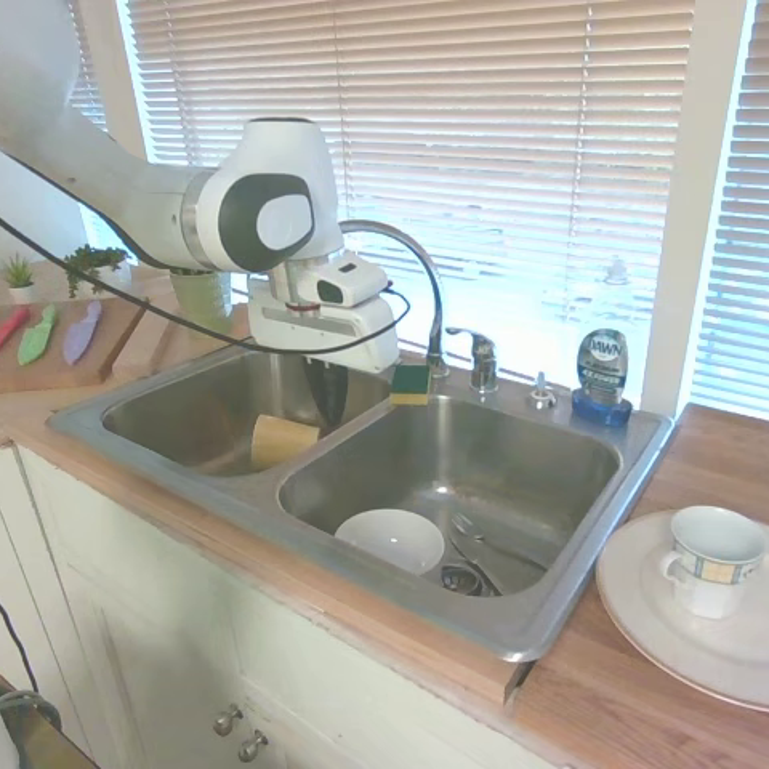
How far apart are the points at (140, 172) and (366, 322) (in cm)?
24.9
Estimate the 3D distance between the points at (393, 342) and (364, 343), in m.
0.032
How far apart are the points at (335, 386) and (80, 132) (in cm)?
35.4
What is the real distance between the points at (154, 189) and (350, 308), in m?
0.208
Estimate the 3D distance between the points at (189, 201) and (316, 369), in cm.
25.1
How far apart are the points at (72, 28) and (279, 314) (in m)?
0.373
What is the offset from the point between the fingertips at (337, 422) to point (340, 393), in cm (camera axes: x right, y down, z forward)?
0.7, -3.6, -3.0
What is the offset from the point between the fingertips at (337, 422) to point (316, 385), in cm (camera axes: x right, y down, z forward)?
-2.2, -4.6, -2.7
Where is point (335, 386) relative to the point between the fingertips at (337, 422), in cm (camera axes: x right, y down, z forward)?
0.3, -4.4, -4.4
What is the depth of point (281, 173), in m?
0.570
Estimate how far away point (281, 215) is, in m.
0.558
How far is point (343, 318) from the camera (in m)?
0.658
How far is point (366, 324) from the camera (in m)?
0.639
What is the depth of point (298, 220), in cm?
57.5
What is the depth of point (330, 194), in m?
0.628
